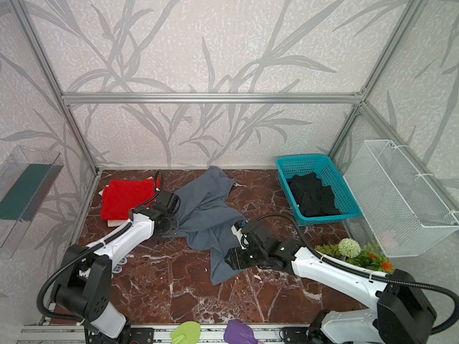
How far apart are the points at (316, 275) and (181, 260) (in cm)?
51.7
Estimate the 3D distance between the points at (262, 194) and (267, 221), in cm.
15.3
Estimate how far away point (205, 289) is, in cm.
85.8
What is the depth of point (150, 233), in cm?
62.8
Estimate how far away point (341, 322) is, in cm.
58.0
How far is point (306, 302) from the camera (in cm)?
82.9
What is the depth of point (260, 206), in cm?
109.6
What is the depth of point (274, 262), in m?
0.598
